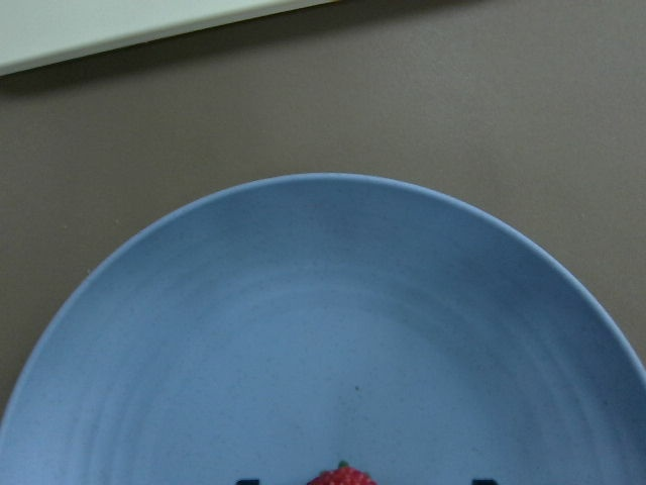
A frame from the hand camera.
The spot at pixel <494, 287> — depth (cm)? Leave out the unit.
17
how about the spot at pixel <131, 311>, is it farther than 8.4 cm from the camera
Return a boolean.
true
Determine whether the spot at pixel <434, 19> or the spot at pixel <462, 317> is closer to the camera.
spot at pixel <462, 317>
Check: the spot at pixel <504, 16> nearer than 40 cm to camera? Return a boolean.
true
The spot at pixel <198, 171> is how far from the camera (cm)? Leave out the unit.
20
